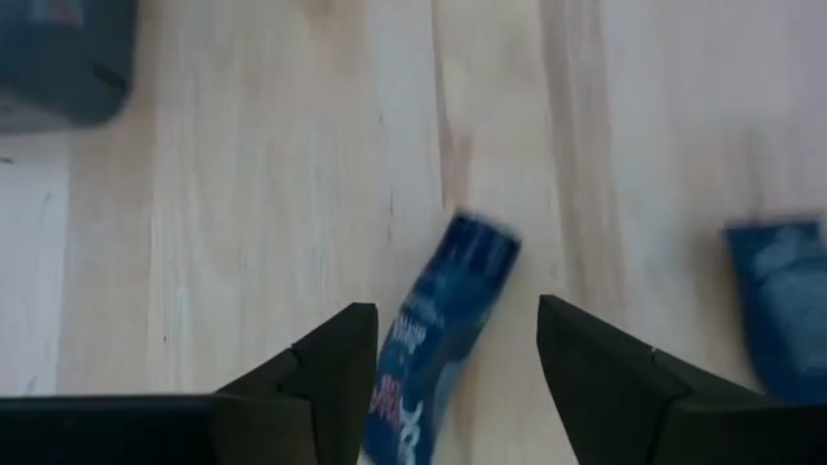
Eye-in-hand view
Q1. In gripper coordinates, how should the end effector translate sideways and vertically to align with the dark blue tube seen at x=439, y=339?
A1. It's 0.1 inches left and 1.1 inches down.

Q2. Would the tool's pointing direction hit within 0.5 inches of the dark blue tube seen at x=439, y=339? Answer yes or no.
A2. No.

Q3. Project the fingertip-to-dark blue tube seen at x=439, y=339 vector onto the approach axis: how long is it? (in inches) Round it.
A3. About 1 inch.

